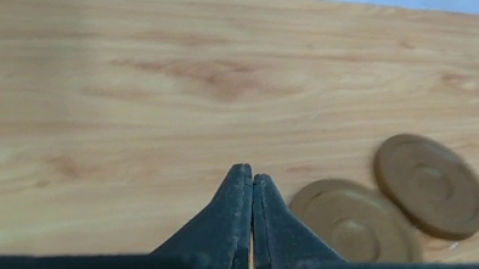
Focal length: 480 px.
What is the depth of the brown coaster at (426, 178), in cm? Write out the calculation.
Real size ~ 10.6 cm
Edges: (388, 139), (476, 231)
Size in pixels = sqrt((476 - 388)**2 + (231 - 139)**2) = 127 px
Distance = focal length * real size / size in pixels = 480 * 10.6 / 127 = 40.1 cm
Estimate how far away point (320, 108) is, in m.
0.46
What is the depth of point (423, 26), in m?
0.66
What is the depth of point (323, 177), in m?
0.40
